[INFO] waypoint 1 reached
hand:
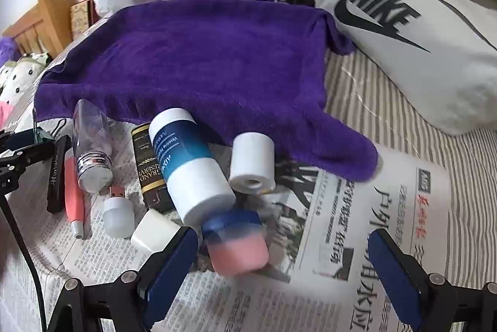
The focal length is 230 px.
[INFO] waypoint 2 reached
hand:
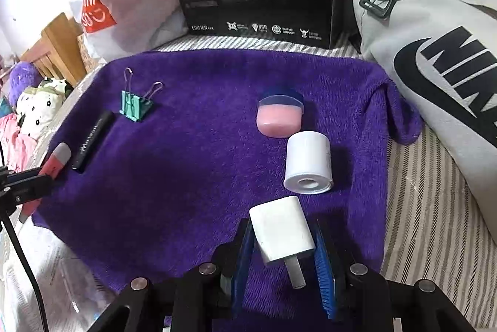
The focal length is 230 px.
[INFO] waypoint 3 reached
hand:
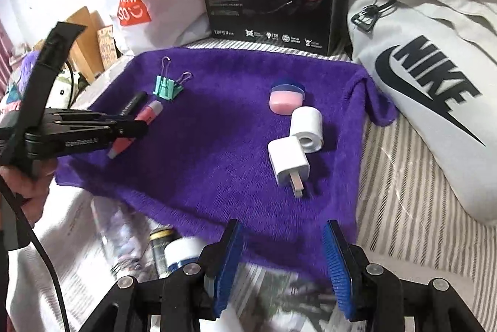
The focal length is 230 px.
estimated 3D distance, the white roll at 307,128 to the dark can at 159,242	152 millimetres
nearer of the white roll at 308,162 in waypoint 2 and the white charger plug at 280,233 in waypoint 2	the white charger plug
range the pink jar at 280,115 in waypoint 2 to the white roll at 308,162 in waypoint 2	50 millimetres
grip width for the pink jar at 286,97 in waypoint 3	36 millimetres
